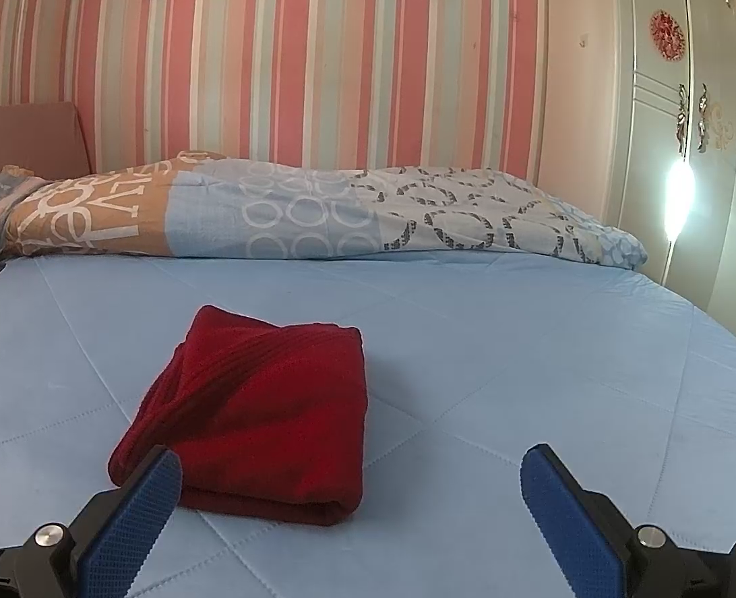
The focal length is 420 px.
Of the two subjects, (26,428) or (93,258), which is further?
(93,258)

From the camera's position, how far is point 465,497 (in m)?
0.326

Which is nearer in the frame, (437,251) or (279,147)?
(437,251)

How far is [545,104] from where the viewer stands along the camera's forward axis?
1.734 m

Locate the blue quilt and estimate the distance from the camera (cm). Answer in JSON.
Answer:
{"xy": [481, 373], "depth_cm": 52.3}

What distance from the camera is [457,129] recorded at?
1.789 meters

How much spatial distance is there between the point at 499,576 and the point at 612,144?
1.488 m

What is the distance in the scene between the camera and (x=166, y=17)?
145.9cm

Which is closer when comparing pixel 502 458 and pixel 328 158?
pixel 502 458

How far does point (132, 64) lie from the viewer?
152.7cm

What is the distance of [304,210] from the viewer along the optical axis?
3.039 ft

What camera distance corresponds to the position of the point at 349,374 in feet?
1.273

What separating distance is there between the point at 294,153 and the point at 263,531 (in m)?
1.746

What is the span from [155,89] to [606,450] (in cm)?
209.8

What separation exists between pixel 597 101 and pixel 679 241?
2.181 feet

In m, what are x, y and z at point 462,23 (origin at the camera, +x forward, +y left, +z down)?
(1.584, -0.449, -1.280)

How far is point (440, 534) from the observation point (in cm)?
28.8

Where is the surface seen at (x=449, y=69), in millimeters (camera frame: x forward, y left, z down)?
(1677, -382, -1053)
